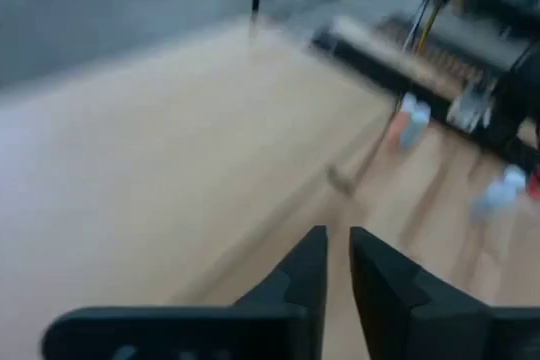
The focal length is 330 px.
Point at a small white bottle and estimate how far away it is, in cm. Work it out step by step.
Pixel: (505, 188)
Edges: (478, 217), (523, 172)
Apparent size = √((523 - 478)² + (217 - 172)²) = 64 px
True size ≈ 8.2 cm
Depth = focal length × true size / apparent size = 330 × 8.2 / 64 = 42.3 cm
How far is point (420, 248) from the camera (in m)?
0.393
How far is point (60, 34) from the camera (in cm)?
168.2
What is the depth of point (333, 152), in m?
0.457
